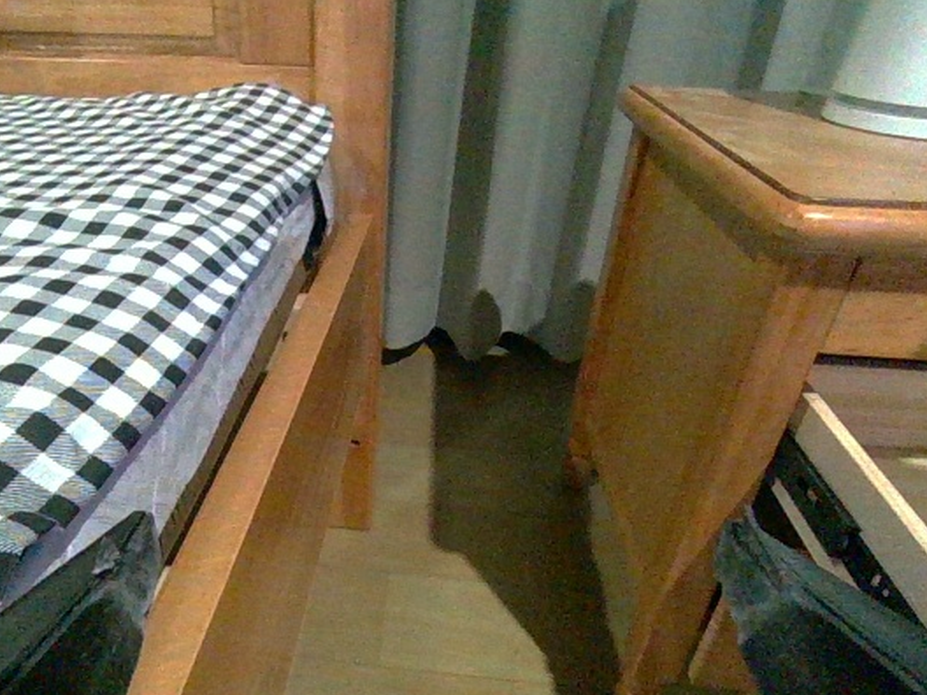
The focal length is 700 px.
Tell me the distance between the camera and the drawer at (876, 530). Report lengths in millimetres. Reply in plain English. Answer: The camera is 344 mm from the drawer at (876, 530).
Sideways, where's the drawer at (876, 530) compared to the fingertips, in millimetres? Reply in plain English. Answer: 242 mm to the right, more or less.
